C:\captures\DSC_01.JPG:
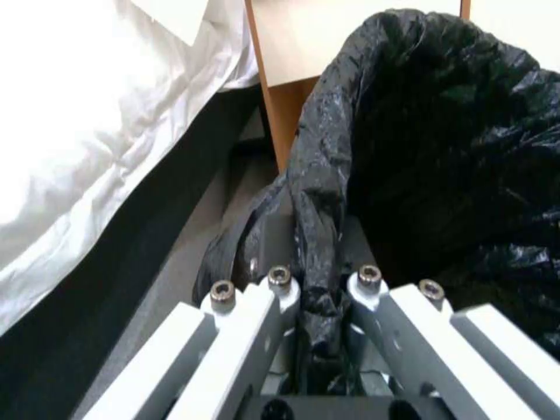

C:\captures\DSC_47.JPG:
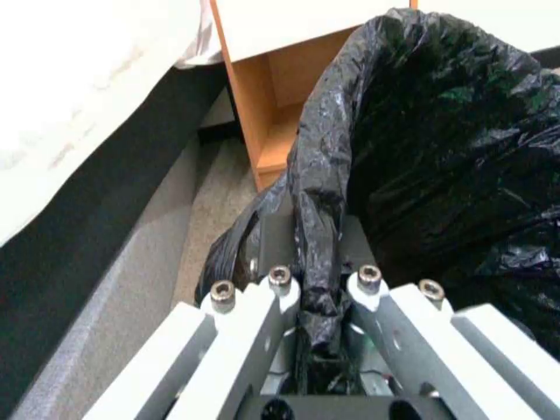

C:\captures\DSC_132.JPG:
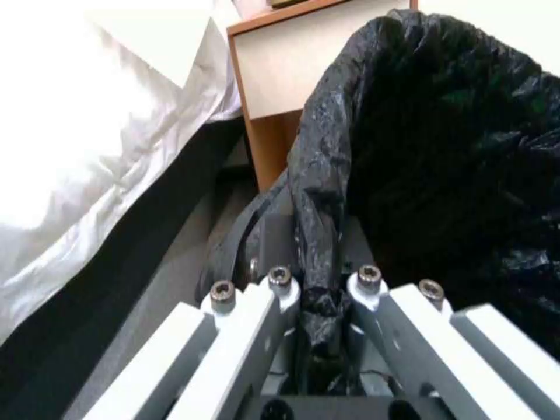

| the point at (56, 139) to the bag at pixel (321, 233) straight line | 308 millimetres |
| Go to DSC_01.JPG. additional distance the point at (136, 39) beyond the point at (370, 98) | 171 millimetres |
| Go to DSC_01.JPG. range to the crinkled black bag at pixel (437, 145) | 183 millimetres |
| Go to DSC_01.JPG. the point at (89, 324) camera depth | 320 millimetres |
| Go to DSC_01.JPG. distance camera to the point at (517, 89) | 163 millimetres |
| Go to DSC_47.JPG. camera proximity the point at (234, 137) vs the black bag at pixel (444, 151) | The black bag at pixel (444, 151) |
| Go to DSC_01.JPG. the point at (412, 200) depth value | 202 millimetres |
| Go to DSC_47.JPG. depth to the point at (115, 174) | 416 millimetres |
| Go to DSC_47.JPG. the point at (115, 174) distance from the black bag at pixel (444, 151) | 419 millimetres |
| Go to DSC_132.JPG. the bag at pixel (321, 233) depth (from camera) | 101 millimetres |
